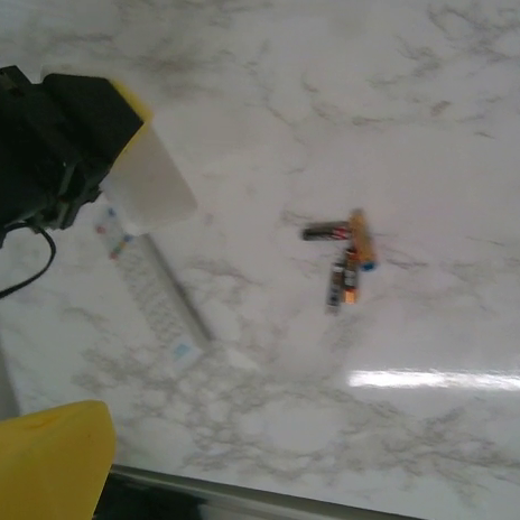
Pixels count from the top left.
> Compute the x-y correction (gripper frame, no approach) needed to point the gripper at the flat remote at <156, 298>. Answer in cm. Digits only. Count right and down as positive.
-16.9, 14.5
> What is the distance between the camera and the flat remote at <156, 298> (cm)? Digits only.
42.6
